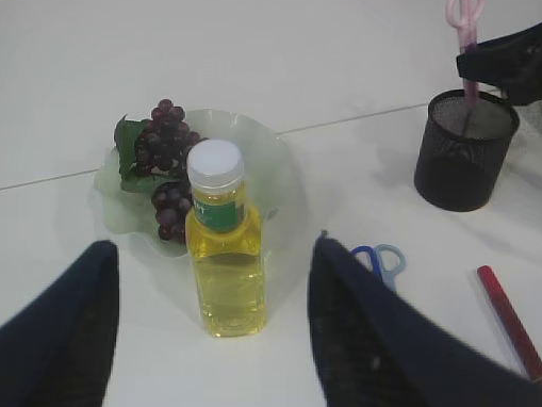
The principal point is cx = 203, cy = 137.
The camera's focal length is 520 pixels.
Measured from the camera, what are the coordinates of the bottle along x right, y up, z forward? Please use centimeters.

1.4, -6.2, 38.7

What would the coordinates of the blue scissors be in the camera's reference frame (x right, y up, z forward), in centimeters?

18.3, -11.2, 53.4

